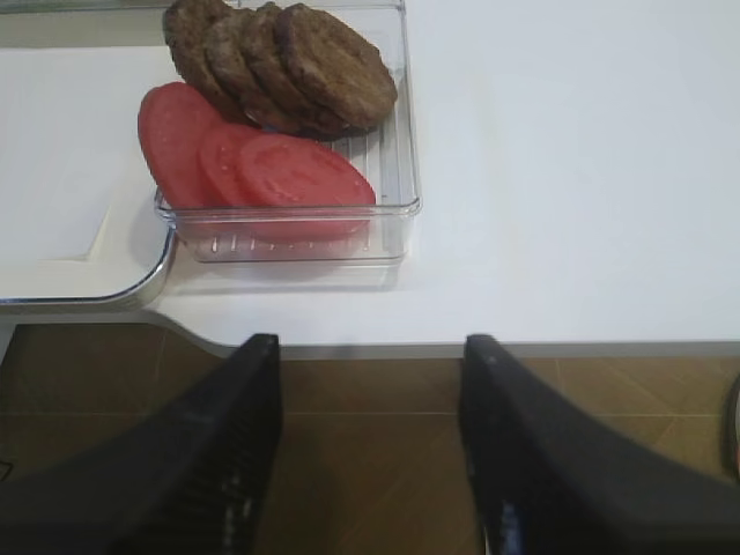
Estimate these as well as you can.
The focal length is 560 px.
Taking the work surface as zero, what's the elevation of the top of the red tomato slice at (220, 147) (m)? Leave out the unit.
0.049

